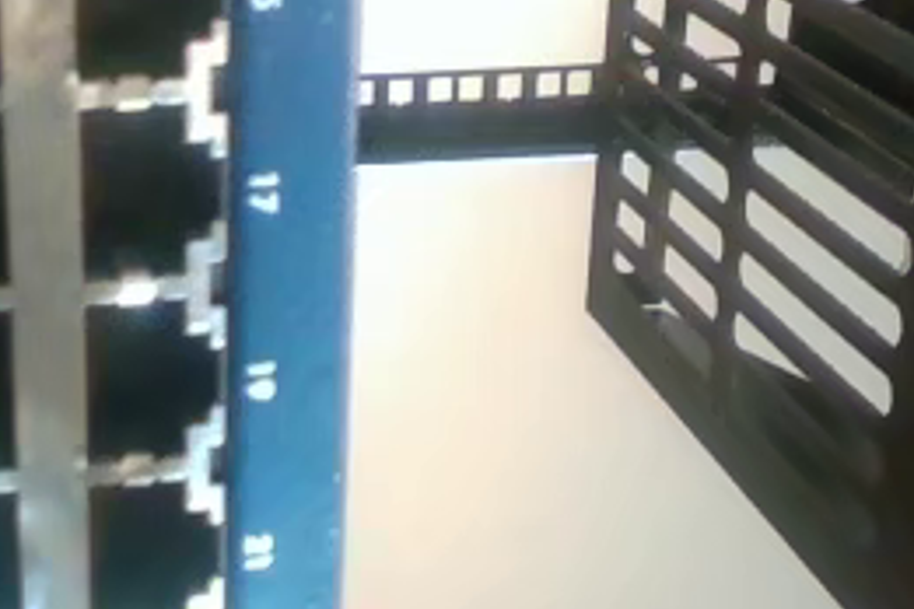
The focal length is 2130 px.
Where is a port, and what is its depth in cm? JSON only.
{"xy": [155, 376], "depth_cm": 15.4}
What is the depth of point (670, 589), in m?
4.360
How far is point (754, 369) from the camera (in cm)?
49.4
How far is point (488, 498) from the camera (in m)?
4.181
